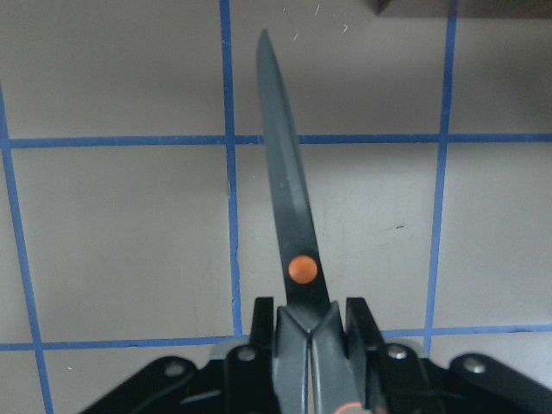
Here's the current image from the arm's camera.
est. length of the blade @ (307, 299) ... 4.4 in
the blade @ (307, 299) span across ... 0.5 in
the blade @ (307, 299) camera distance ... 5.5 in
